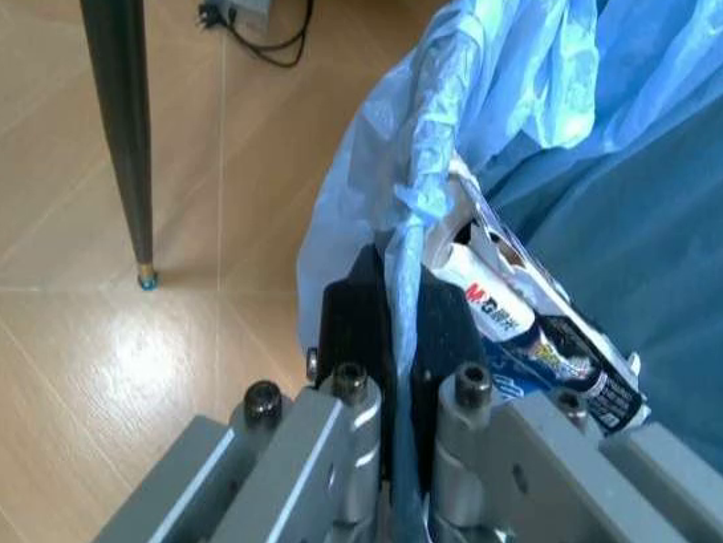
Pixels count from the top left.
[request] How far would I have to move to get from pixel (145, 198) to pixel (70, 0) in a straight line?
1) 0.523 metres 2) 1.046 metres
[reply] 1
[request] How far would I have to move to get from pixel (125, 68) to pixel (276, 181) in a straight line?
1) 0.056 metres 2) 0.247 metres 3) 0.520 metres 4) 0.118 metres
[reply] 3
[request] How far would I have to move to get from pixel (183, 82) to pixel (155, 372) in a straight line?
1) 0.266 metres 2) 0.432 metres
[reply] 2
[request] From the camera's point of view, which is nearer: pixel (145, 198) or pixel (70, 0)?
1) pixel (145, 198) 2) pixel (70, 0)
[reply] 1
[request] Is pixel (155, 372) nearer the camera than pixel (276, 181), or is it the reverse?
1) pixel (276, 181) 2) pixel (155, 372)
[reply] 2
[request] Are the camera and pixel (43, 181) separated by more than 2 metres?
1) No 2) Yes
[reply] 1
